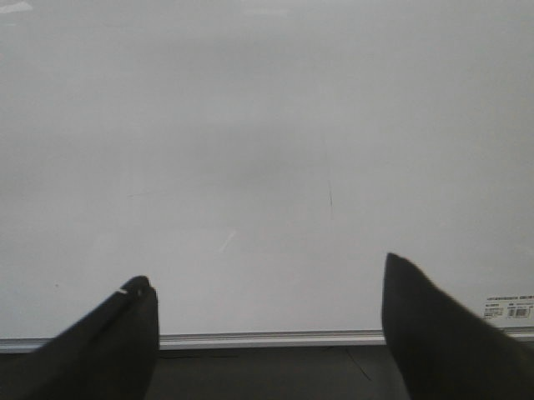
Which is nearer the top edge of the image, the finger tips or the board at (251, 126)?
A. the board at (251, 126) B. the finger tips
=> A
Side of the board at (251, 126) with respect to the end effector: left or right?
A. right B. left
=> B
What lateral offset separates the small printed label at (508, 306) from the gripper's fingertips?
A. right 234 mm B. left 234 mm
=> A
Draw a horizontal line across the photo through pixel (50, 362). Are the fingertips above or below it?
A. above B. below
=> A
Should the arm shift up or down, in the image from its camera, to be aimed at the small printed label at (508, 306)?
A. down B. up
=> A
